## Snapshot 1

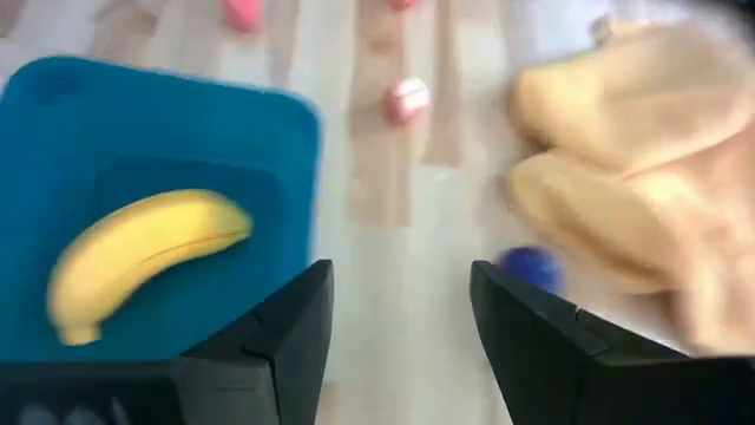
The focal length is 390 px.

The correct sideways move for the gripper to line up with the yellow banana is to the left.
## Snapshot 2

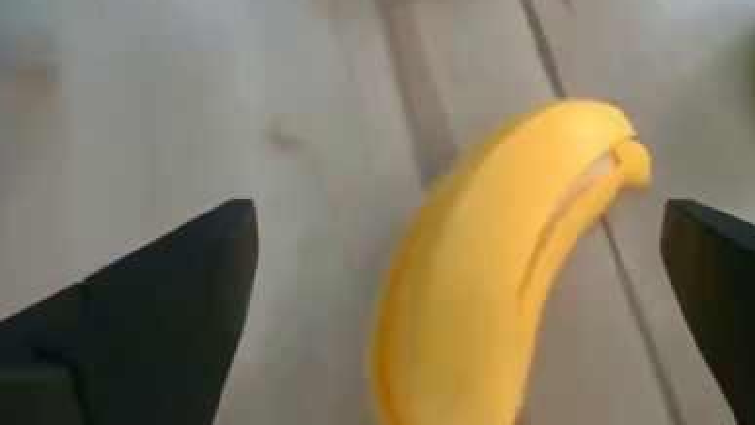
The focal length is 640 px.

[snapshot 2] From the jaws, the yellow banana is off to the right as seen in the photo.
